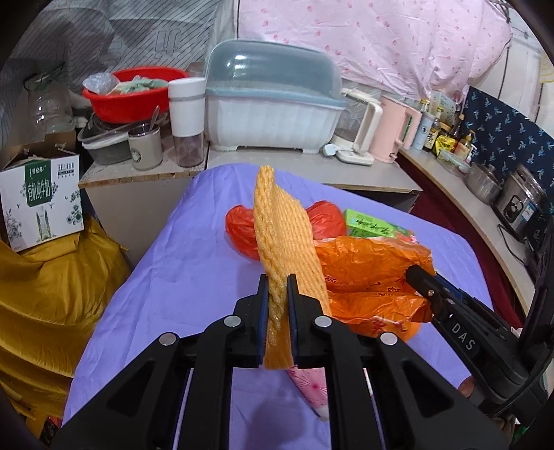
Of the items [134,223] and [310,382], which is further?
[134,223]

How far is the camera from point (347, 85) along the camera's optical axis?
2.178ft

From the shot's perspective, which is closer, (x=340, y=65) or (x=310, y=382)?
(x=310, y=382)

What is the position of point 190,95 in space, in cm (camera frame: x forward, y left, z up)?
(34.0, 17.4, 25.7)

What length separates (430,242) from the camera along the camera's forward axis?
374mm

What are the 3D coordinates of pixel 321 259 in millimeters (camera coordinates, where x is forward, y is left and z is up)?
(165, -34, -28)

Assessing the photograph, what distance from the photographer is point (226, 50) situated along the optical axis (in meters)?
0.40

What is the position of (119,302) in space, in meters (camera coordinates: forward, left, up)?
(0.194, 0.192, -0.094)

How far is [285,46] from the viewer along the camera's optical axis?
0.43 m

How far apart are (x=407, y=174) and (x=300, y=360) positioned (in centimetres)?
81.8

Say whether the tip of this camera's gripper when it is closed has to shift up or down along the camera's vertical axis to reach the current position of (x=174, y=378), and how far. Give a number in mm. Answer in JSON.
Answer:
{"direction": "down", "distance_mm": 16}

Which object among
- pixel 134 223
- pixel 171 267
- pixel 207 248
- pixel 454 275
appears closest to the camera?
pixel 171 267

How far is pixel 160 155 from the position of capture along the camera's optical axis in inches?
17.77

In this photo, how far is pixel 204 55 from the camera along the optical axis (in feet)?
1.51

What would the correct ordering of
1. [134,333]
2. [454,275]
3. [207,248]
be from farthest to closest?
1. [454,275]
2. [207,248]
3. [134,333]

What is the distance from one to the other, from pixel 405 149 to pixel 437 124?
0.981ft

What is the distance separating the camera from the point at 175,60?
46.6 cm

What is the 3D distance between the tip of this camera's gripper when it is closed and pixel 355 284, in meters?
0.08

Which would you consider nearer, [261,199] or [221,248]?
[261,199]

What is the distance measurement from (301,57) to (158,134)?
1.393 feet

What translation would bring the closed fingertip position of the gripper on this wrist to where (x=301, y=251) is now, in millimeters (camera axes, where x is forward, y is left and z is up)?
(13, -16, 17)

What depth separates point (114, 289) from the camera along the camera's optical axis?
0.46 metres

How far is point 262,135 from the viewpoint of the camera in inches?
20.77

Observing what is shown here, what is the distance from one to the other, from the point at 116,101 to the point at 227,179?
0.33 meters

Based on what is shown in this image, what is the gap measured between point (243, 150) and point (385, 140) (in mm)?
507

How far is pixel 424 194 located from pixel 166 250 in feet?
2.74

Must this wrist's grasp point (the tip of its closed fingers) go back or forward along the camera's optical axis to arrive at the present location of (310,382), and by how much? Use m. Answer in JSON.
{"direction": "forward", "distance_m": 0.023}
